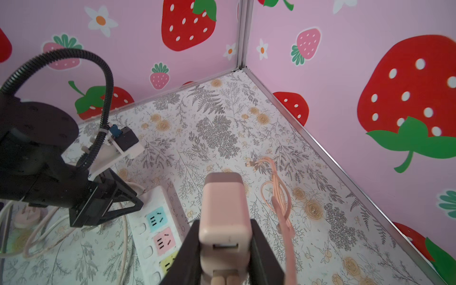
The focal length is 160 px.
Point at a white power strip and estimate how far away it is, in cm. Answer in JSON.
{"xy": [155, 230], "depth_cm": 31.0}
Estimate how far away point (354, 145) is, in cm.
38.3
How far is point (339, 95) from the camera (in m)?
0.374
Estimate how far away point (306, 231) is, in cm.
33.8
